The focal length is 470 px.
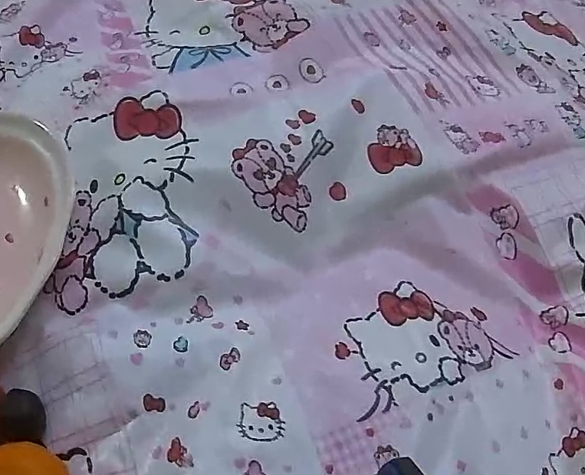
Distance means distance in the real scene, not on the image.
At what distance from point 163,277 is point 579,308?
198 mm

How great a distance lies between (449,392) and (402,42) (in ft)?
0.721

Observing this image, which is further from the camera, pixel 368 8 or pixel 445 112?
pixel 368 8

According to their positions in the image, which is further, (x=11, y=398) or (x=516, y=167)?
(x=516, y=167)

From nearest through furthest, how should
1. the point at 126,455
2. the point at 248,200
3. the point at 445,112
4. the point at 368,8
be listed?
the point at 126,455
the point at 248,200
the point at 445,112
the point at 368,8

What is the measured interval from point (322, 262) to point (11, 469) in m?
0.160

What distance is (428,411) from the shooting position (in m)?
0.168

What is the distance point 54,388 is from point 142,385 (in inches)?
1.66

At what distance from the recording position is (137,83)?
0.932ft

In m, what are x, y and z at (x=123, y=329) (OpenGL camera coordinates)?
(-0.073, -0.039, -0.193)

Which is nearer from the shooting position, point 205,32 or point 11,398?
point 11,398

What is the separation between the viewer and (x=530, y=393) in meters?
0.174

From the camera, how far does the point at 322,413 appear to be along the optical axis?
168mm

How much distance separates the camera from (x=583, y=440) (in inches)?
6.08

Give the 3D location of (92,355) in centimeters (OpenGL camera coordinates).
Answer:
(-8.5, -4.9, -18.4)

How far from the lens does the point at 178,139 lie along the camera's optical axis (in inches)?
9.88

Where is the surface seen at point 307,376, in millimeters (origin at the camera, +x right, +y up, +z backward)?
(7, -54, -180)

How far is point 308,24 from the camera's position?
294 millimetres

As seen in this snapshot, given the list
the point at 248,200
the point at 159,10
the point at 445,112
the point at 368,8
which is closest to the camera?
the point at 248,200

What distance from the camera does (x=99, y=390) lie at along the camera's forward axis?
0.578 ft

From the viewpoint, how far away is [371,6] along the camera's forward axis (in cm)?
29.8

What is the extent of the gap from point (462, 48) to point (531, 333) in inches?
7.21

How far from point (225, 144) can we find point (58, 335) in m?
0.126
